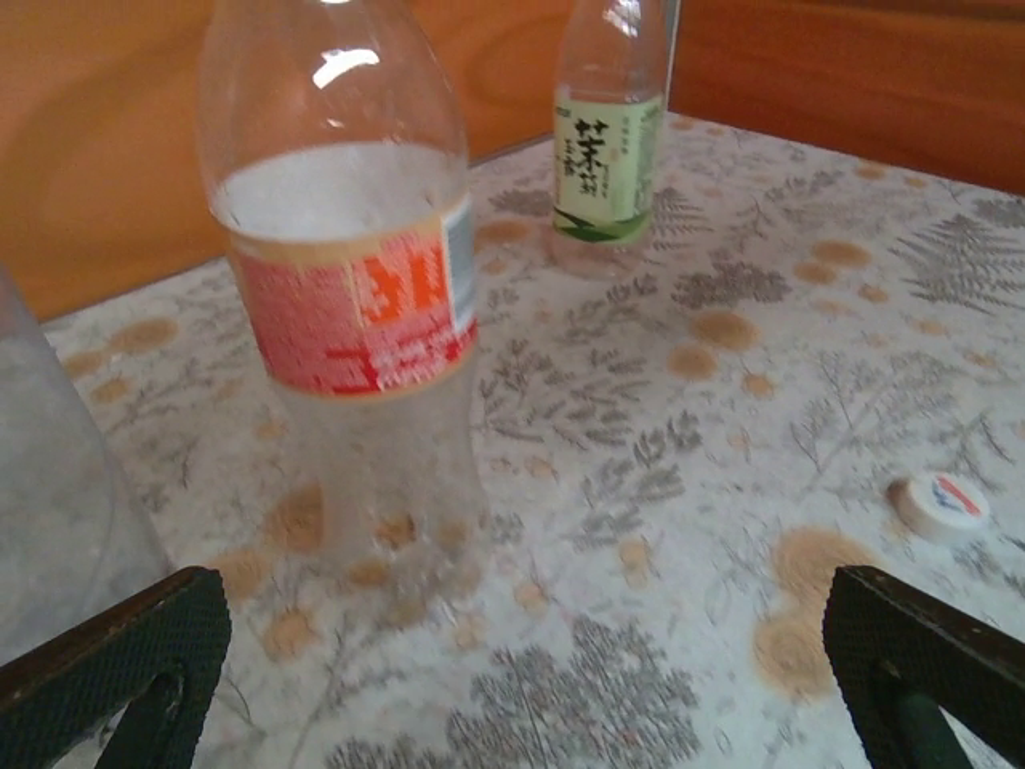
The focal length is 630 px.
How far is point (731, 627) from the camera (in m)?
0.233
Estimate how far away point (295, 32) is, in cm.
12.3
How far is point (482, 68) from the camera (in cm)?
62.6
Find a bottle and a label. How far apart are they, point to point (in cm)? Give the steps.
Bottle: at (610, 79), depth ≈ 35.1 cm
Label: at (606, 143), depth ≈ 36.9 cm
Difference in the image plane ≈ 3.0 cm
Depth difference = 36.9 - 35.1 = 1.8 cm
Distance = √(difference in the image plane² + depth difference²) = √(3.0² + 1.8²) = 3.5 cm
